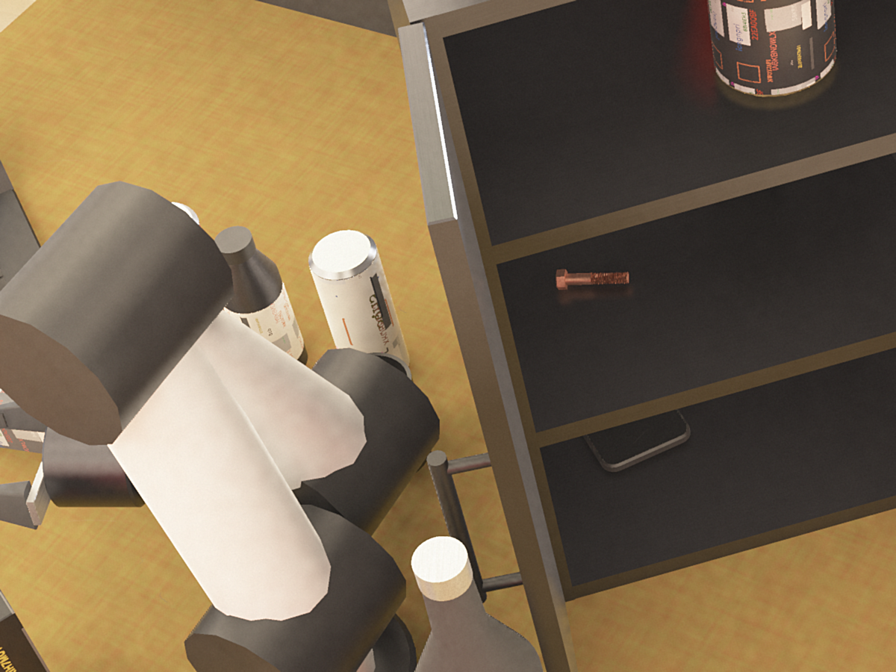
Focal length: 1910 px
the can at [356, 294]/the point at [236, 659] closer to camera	point at [236, 659]
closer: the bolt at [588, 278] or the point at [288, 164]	bolt at [588, 278]
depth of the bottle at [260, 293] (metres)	1.5
